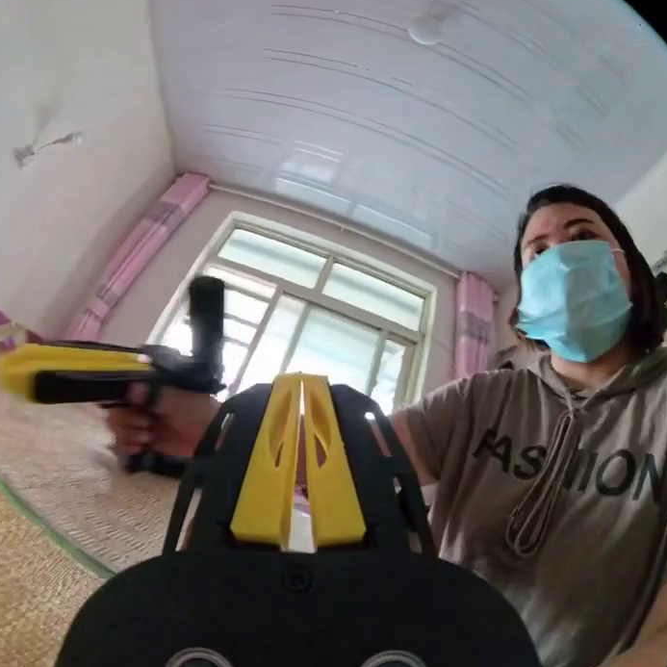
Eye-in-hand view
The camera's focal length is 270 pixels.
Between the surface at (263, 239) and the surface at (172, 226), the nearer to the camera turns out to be the surface at (172, 226).
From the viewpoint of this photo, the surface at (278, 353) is 2.3 m away.
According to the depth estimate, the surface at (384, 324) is 2.6 m from the camera.
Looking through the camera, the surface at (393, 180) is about 2.3 m away.
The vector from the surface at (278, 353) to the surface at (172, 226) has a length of 1.7 m.
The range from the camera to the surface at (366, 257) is 2.8 m.
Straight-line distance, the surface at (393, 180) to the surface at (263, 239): 1.4 m.
